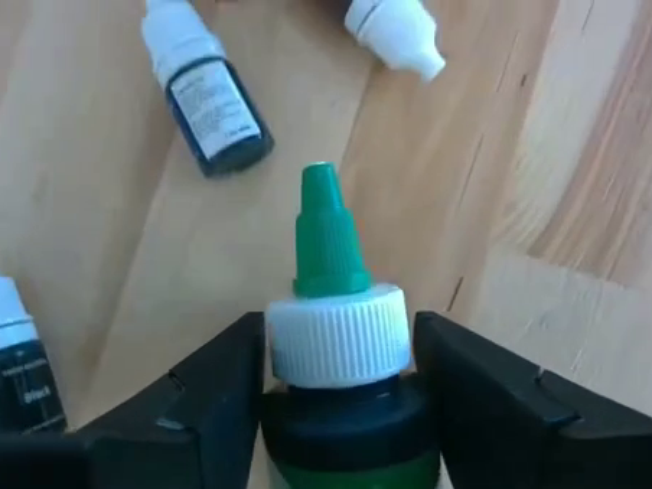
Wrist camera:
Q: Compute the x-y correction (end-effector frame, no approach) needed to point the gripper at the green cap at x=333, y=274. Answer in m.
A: left: 0.005 meters, then up: 0.020 meters
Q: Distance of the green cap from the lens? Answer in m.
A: approx. 0.093 meters
